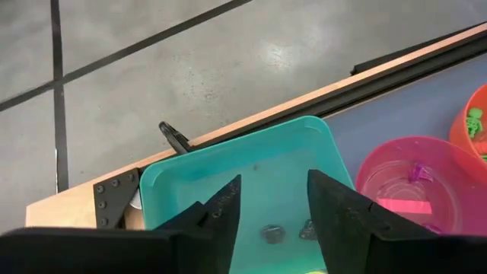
Question: What is the true 3D distance from the teal bin at pixel (251, 163) to pixel (251, 241)? Roughly is fine. Answer in a sentence.
Answer: I'd say 86 mm.

Question: Check whether the distance from the camera to pixel (251, 241) exceeds 400 mm.
Answer: No

Question: How much further from the lens than pixel (62, 204) is pixel (283, 88)? Roughly is fine. Answer in a sentence.
Answer: My estimate is 908 mm.

